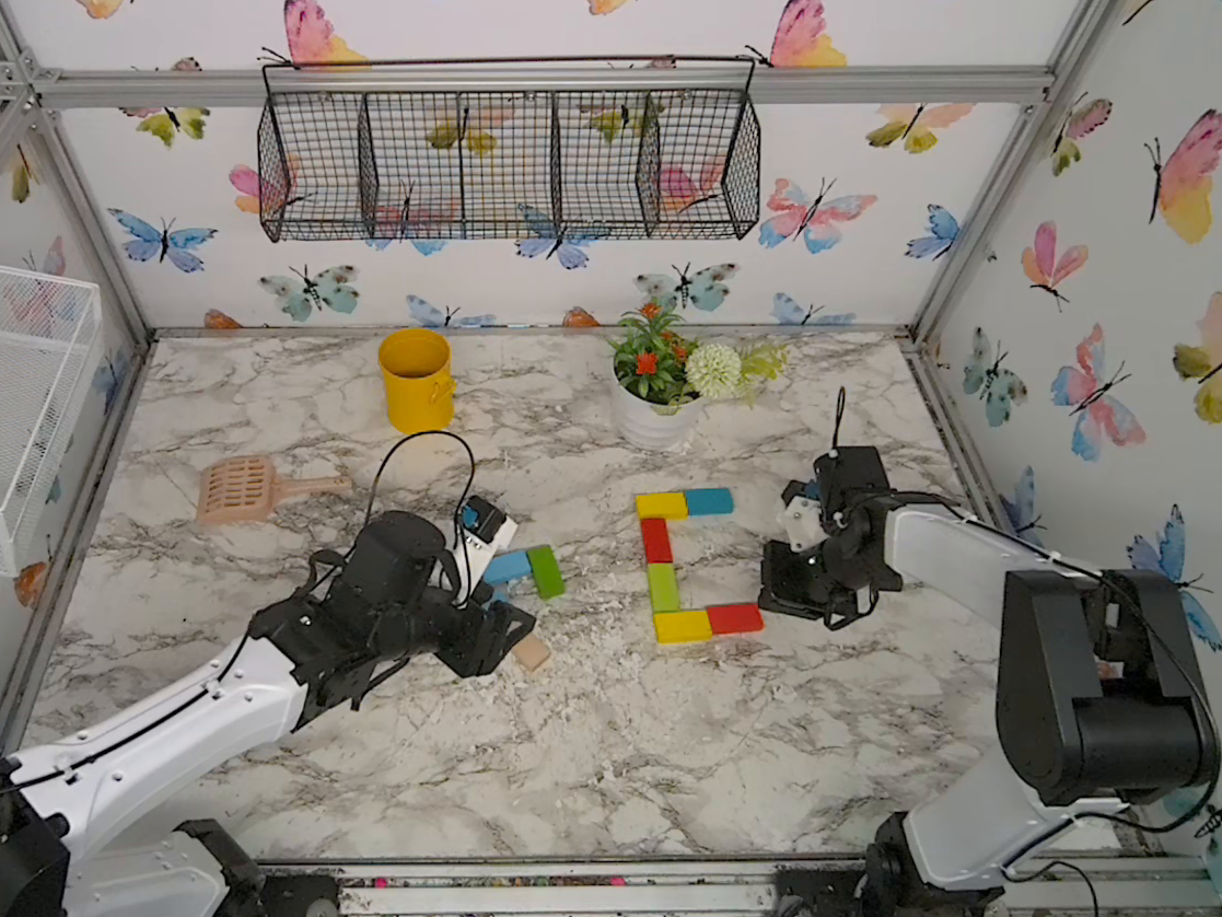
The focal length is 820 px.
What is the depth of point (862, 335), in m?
1.240
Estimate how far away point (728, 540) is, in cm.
101.0
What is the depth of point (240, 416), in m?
1.138
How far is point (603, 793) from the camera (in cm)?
82.9
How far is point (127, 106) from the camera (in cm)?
99.6
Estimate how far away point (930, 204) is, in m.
1.111
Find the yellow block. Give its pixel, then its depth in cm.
(672, 628), 93.1 cm
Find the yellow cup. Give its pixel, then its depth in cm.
(417, 369), 104.3 cm
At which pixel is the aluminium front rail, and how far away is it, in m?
(1113, 915), 0.768 m
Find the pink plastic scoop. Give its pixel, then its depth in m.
(234, 489), 1.037 m
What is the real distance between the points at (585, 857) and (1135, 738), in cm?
50.1
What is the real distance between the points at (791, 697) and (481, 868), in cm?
37.1
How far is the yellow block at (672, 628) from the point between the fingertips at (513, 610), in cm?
22.4
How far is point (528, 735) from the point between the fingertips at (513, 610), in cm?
15.6
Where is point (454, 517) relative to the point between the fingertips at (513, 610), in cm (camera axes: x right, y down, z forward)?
-5.3, -10.6, -11.0
